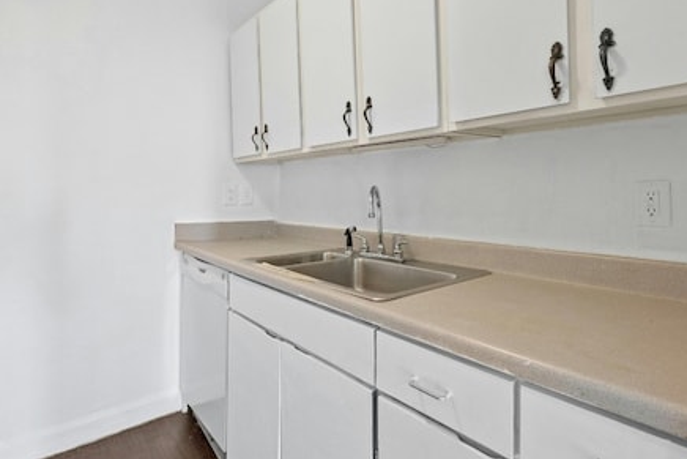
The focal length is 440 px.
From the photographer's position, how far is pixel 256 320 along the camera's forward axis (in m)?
1.55

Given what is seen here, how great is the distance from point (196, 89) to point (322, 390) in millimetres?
1842

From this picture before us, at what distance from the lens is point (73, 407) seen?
2.12 meters

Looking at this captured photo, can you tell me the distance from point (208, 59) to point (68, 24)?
0.67 m

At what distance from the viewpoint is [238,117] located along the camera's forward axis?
2.40m

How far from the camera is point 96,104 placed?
2077 mm

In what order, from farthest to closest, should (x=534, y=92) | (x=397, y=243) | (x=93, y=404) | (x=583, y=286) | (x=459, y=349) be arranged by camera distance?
1. (x=93, y=404)
2. (x=397, y=243)
3. (x=583, y=286)
4. (x=534, y=92)
5. (x=459, y=349)

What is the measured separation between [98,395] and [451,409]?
1.95 metres

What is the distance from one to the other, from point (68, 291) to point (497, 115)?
2.00 m

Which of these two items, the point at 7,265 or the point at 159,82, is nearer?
the point at 7,265

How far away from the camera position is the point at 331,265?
1871 millimetres

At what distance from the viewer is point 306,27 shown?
1.76m

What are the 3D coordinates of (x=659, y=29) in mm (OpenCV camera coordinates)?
(623, -395, 811)

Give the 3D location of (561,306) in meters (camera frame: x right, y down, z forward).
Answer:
(0.52, 0.18, 1.04)

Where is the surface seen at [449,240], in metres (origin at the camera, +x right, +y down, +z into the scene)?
(0.40, 0.04, 1.65)

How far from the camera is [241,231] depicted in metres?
2.58

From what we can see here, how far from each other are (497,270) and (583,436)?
834 mm

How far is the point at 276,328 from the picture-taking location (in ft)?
4.67

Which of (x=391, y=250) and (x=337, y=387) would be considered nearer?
(x=337, y=387)

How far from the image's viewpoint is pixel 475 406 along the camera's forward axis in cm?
82

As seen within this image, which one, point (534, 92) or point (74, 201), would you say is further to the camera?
point (74, 201)

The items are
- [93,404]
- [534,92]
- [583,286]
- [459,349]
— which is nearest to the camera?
[459,349]

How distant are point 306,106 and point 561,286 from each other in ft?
3.92
